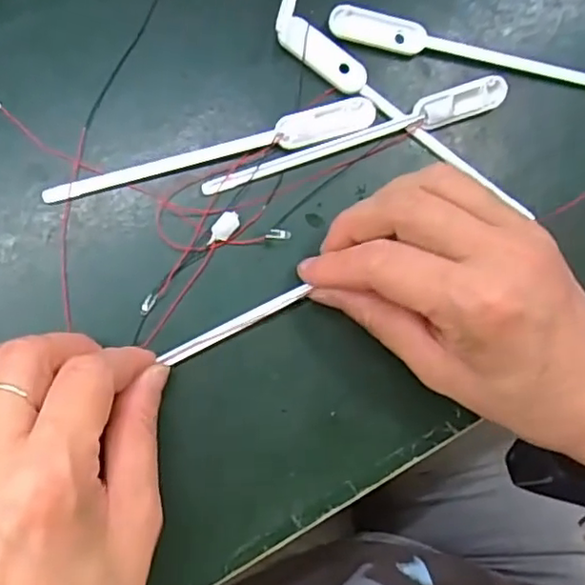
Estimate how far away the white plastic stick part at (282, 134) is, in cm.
27.5
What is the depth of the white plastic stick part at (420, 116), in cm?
28.3
